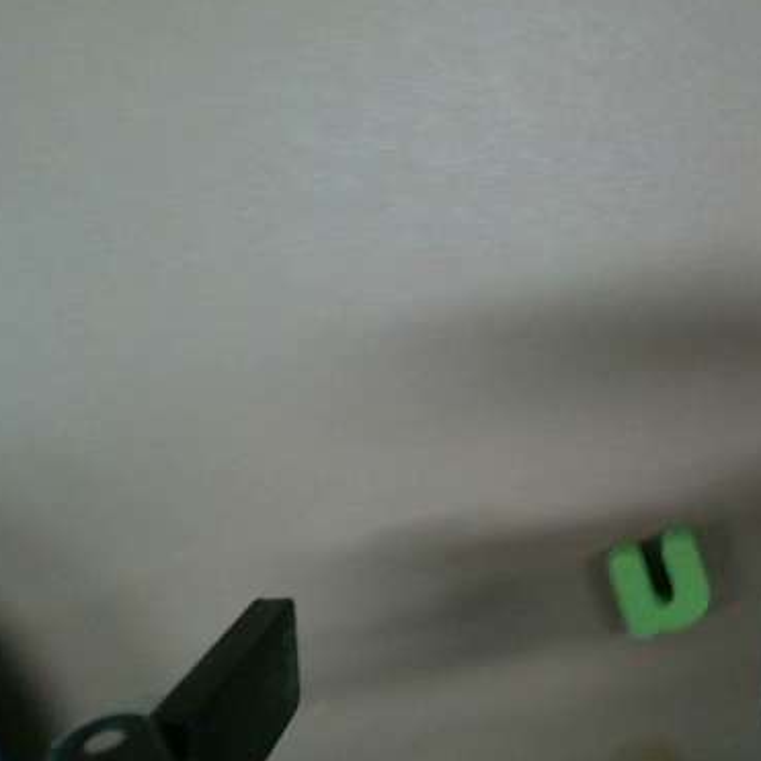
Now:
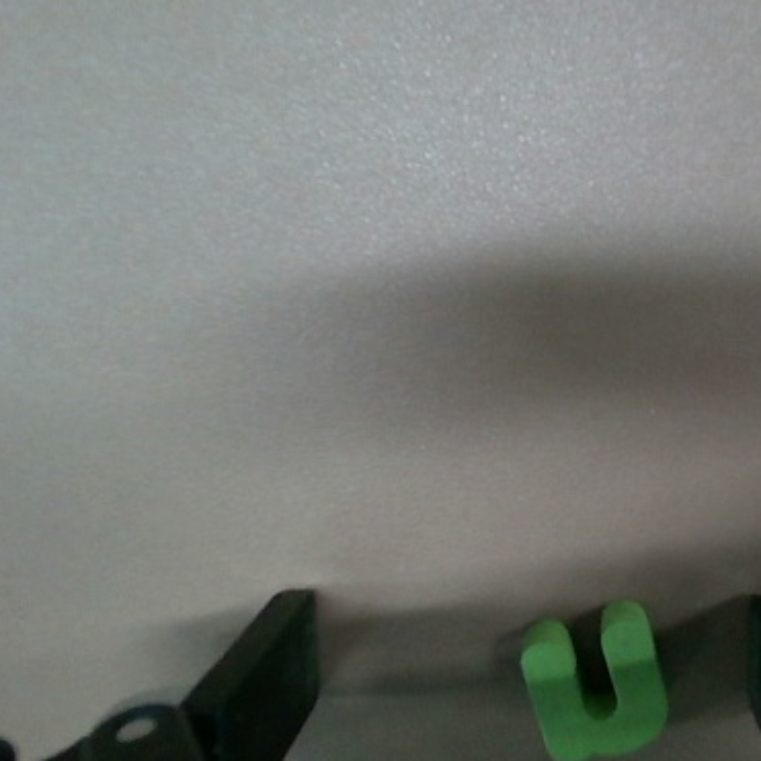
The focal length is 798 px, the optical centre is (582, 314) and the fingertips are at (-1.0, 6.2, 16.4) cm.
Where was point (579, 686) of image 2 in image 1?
[648, 584]
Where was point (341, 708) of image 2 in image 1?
[469, 607]
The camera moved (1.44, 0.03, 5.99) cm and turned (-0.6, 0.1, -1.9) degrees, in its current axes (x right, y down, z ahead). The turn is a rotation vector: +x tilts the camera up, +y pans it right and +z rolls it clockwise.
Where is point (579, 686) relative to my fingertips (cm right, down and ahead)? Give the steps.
Match in image 1: (648, 584)
Lens distortion: small
Corrected for the turn = (648, 584) rotated by (0.6, -0.1, 1.9) degrees = (638, 577)
Disparity in y = 577 - 686 = -109 px
Pixels from centre = 577 - 314 = 263 px
Depth = (focal length × move down - pixels from centre × move ahead) / disparity = (798 × 0.03 - 263 × 5.99) / (-109) = (23.94 - 1575.37) / (-109) = -1551.43 / (-109) = 14.2 cm
Right of the camera = (x - centre x) × depth / focal length = (579 - 582) × 14.2 / 798 = -0.1 cm
Down from the camera = (y - centre y) × depth / focal length = (686 - 314) × 14.2 / 798 = 6.6 cm
Offset = (right, down, depth) - fingertips = (-0.1, 6.6, 14.2) - (-1.0, 6.2, 16.4) = (0.9, 0.4, -2.2) cm
Between the fingers? yes
